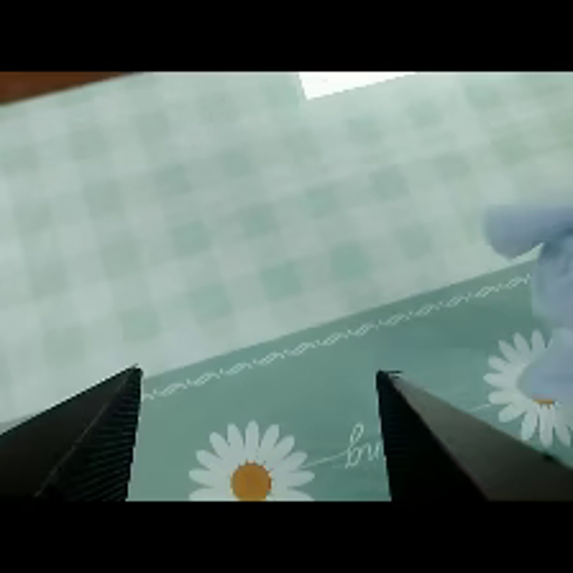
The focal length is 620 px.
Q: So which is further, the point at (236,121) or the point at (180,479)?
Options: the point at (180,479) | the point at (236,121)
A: the point at (236,121)
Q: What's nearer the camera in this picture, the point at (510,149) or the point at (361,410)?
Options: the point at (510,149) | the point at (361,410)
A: the point at (361,410)
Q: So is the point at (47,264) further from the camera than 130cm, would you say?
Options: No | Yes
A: No
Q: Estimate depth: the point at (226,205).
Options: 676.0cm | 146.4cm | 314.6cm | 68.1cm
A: 68.1cm
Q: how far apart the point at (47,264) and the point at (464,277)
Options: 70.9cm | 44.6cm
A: 44.6cm
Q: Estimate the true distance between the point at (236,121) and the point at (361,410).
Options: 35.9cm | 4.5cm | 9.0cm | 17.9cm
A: 35.9cm
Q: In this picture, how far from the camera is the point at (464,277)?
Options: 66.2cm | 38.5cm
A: 66.2cm
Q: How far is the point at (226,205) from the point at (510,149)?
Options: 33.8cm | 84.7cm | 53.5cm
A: 33.8cm
